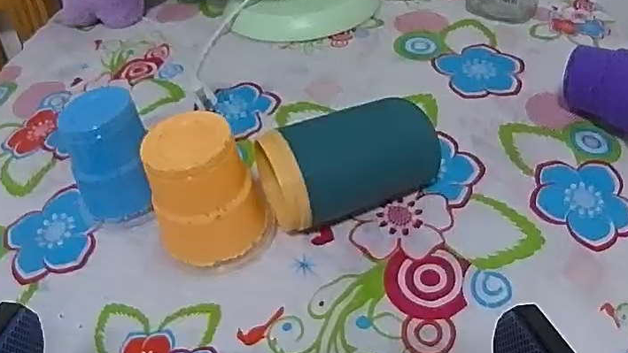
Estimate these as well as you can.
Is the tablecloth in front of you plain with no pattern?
No, the tablecloth has a colorful pattern of flowers, leaves and circles.
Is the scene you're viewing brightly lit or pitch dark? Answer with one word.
Bright
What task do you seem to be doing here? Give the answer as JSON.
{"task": "handling or stacking cups", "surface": "table", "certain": false}
With the gripper opened to 5 in, will the orange cup located at <205, 192> fit between the fingers? Answer yes or no.
yes
I'd like the distance from the camera to the blue cup located at <108, 157>.
13.4 in
How far off is the orange cup located at <205, 192> from whoever took this picture?
11.6 in
